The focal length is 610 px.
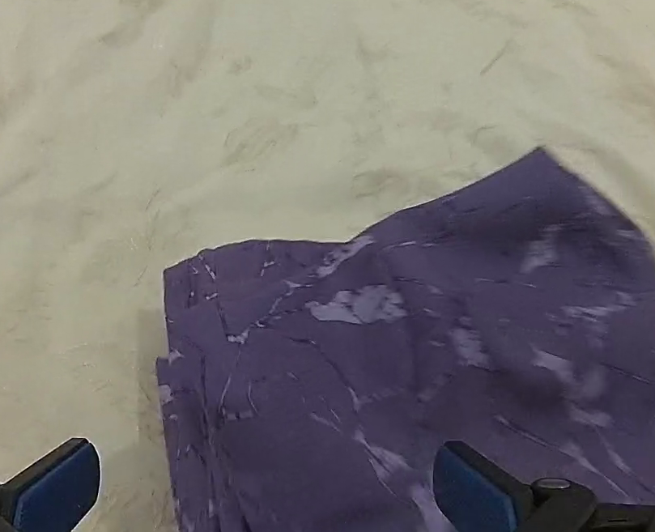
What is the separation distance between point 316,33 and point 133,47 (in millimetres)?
133

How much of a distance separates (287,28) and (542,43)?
21.6 cm

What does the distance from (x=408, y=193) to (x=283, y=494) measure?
0.198m

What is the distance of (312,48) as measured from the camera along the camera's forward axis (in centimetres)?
40.5

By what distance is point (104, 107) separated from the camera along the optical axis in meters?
0.337

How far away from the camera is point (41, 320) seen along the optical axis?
243 millimetres

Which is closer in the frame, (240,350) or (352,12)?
(240,350)

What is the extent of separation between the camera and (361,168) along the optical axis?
0.334m

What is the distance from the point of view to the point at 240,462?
17.6cm

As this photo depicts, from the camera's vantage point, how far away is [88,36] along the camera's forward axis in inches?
15.10

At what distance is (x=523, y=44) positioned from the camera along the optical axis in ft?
1.481

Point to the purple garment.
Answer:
[436,370]

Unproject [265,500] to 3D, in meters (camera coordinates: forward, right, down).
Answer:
(0.173, -0.018, 0.072)

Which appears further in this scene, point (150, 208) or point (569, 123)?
point (569, 123)

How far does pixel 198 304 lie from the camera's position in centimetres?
22.4

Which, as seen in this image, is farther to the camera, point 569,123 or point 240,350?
point 569,123

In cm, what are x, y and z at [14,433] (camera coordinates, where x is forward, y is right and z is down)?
(20.9, -12.5, 6.6)

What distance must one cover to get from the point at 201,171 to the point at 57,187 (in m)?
0.079
